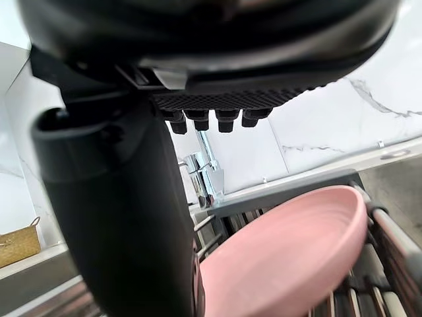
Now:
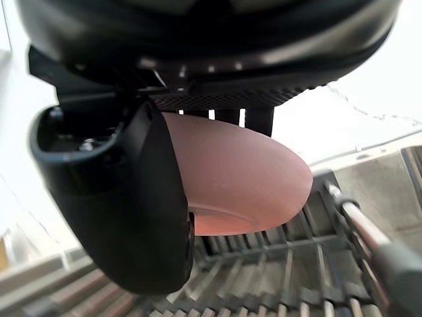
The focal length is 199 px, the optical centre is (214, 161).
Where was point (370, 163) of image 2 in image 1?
[395, 164]
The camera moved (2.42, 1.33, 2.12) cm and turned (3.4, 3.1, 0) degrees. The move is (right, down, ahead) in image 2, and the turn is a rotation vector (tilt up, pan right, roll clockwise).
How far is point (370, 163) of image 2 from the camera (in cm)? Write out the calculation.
In image 1: (395, 164)
Lens distortion: small
With the camera's turn undone = (395, 164) rotated by (-3.4, -3.1, 0) degrees = (377, 175)
Disparity in y = 175 - 163 = 12 px
Pixels from centre = 175 - 161 = 14 px
Depth = (focal length * move down - pixels from centre * move ahead) / disparity = (199 * 1.33 - 14 * 2.12) / 12 = (264.67 - 29.68) / 12 = 234.99 / 12 = 19.6 cm
